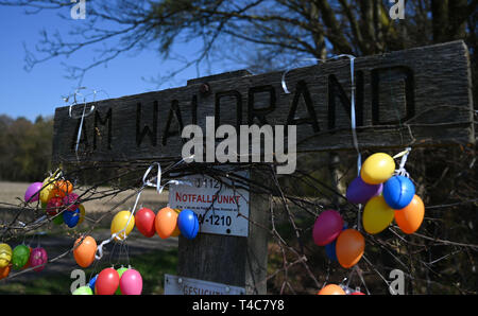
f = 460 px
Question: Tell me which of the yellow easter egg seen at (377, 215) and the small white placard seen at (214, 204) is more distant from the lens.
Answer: The small white placard

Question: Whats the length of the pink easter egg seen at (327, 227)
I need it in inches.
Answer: About 2.3 inches

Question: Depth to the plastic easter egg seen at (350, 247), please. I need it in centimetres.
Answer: About 66.4 centimetres

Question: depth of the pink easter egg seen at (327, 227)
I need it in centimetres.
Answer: About 68.1 centimetres

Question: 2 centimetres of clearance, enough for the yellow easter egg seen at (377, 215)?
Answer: No

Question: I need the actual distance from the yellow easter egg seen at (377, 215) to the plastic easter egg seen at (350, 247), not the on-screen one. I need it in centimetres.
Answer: About 6.3 centimetres

